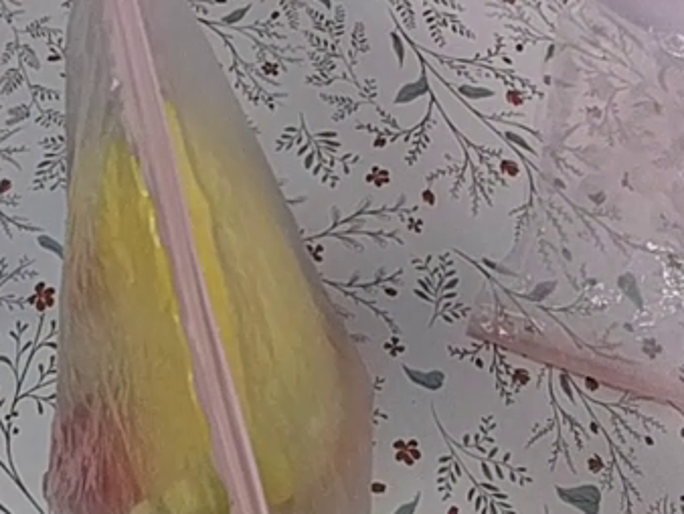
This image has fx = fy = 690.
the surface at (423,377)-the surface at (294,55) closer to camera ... The surface at (423,377).
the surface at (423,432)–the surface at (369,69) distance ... 11 inches.
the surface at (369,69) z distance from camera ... 22 inches.
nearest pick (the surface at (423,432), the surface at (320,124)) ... The surface at (423,432).
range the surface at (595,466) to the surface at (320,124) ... 12 inches.
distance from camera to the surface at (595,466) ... 17 inches.
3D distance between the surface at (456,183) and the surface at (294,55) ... 7 inches.
